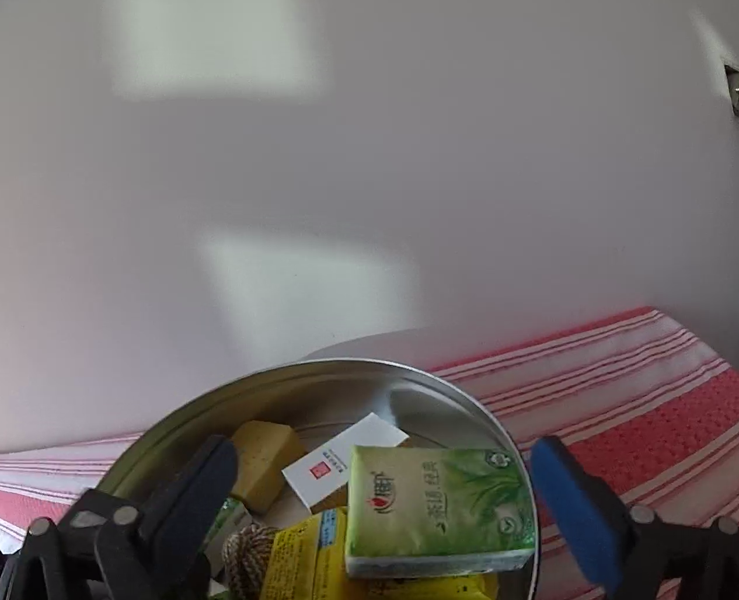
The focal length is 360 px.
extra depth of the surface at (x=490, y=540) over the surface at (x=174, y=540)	4.0 centimeters
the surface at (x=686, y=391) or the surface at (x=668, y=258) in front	The surface at (x=686, y=391)
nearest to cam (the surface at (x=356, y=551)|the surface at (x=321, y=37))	The surface at (x=356, y=551)
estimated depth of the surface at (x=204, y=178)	25.6 centimeters
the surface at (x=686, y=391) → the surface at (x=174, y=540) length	32.5 centimeters
